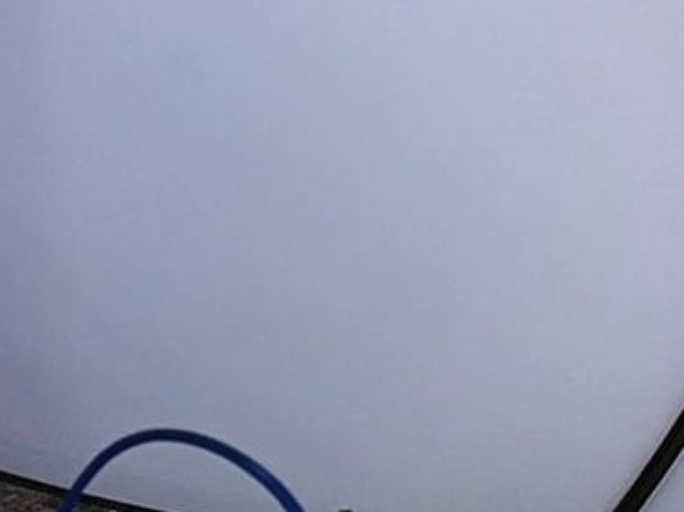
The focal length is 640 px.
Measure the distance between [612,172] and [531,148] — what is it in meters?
0.130

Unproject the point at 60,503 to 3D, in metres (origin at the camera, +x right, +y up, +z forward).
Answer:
(-0.333, -0.302, 0.671)

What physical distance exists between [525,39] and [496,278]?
11.11 inches

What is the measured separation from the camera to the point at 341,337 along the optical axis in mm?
726

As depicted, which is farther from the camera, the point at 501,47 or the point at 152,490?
the point at 152,490

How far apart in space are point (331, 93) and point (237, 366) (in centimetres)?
32.1

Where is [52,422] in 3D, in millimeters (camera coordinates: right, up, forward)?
(-338, -200, 678)

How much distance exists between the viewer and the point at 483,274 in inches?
29.23

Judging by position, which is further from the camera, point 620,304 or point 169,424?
point 620,304

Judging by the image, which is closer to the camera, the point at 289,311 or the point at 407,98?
the point at 407,98

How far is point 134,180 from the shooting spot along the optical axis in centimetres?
59.7

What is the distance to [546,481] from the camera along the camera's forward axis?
933mm

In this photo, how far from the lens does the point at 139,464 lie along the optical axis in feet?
2.388

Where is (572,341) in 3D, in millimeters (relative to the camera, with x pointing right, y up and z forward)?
(314, -119, 827)

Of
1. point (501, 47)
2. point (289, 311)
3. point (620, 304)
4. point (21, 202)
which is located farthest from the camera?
point (620, 304)

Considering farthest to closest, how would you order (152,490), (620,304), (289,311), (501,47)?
(620,304) > (152,490) > (289,311) > (501,47)

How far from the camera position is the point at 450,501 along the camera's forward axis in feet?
2.915

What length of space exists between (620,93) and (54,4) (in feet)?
2.058

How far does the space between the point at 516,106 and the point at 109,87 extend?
42.6 cm

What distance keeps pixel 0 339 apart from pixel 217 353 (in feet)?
0.804

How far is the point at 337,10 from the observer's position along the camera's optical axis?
0.577 meters

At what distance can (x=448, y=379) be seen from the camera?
0.793 meters

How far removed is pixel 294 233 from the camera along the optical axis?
662mm
